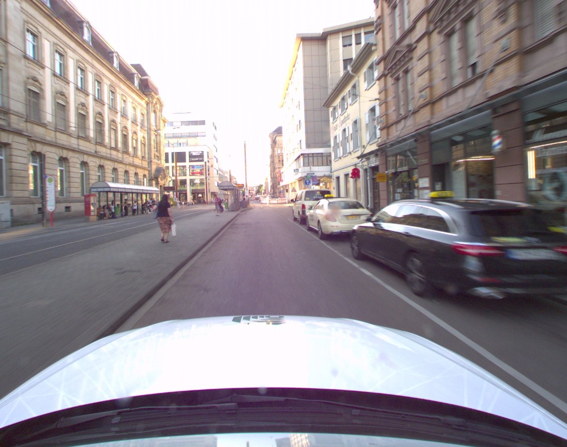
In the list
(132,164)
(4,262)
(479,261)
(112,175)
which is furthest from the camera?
(132,164)

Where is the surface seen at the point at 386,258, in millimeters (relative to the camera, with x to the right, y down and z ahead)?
(2093, 693, 6866)

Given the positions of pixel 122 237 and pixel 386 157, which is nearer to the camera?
pixel 122 237

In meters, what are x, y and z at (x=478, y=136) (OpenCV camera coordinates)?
(6.14, -2.80, 10.51)

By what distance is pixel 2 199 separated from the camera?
1833 cm

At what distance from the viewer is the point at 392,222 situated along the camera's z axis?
622 centimetres

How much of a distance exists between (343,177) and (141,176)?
31042 mm

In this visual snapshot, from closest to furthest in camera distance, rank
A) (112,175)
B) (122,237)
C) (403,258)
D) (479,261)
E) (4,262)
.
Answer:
(479,261) < (403,258) < (4,262) < (122,237) < (112,175)

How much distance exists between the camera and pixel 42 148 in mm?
22847

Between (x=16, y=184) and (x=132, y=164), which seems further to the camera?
(x=132, y=164)

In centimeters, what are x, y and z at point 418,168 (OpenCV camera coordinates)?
(575, -238, 1413)

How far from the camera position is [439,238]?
4629 mm

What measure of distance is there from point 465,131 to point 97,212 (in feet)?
78.7

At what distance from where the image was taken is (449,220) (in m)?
4.70

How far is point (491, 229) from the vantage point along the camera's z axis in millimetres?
4411

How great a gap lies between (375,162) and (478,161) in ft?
26.2

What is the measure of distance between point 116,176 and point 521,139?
1514 inches

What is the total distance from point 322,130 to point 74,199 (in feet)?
106

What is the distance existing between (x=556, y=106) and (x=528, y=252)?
6010 mm

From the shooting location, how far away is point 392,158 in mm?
16742

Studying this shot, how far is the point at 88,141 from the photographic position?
29.4m

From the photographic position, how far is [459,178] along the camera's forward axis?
11609 millimetres

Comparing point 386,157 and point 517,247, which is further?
point 386,157
